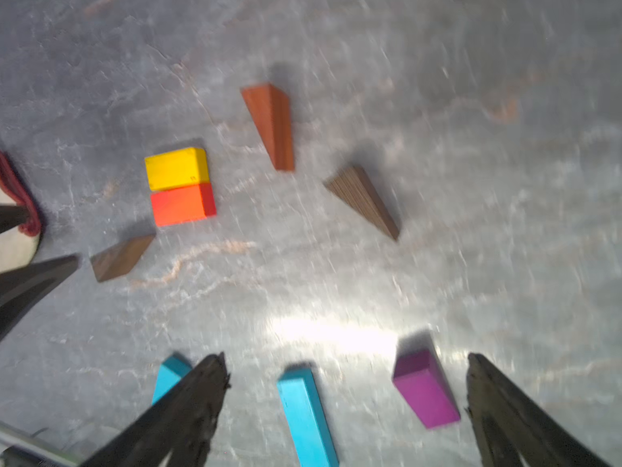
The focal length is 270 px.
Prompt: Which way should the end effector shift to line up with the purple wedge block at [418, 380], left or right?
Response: right

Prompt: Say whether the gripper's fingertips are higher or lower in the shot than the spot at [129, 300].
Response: lower

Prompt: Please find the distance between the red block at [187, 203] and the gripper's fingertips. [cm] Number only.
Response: 21.4

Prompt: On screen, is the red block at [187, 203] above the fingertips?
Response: yes

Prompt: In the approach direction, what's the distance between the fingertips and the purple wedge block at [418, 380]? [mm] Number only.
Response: 64

